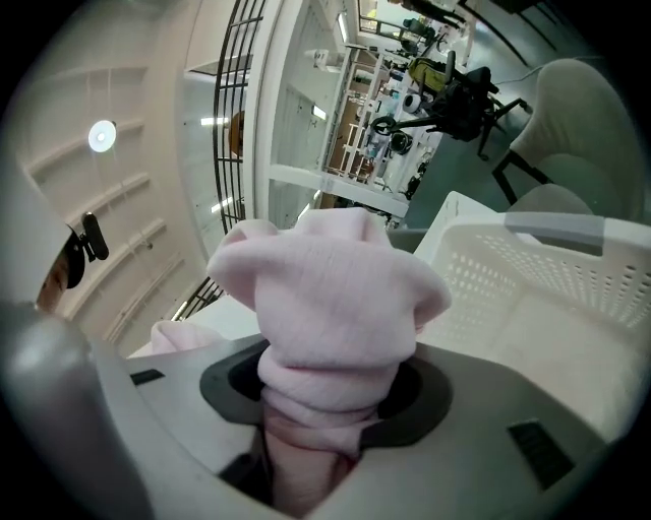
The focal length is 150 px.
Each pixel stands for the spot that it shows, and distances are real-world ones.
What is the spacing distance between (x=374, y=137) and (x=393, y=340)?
2.496 metres

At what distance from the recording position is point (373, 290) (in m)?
0.117

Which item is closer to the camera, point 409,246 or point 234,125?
point 409,246

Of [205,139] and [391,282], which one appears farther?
[205,139]

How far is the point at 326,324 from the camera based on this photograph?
11.7 centimetres

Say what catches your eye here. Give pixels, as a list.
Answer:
- basket (529, 275)

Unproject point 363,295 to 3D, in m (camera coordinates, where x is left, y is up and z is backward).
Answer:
(-0.031, -0.031, -0.116)

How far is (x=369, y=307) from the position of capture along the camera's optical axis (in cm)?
11.6

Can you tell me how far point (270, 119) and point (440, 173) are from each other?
2.537 m

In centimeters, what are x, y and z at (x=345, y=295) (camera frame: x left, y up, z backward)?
(-1.6, -3.1, -11.6)

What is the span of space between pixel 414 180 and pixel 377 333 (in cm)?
316.2

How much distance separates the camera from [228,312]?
4.866ft

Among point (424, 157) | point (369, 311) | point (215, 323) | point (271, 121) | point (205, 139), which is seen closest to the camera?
point (369, 311)

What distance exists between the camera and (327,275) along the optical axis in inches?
4.61

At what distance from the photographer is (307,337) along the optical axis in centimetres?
11.6

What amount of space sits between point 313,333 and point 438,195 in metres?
2.167

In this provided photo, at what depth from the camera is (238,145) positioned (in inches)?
93.81

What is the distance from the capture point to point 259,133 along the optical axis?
191.3 cm
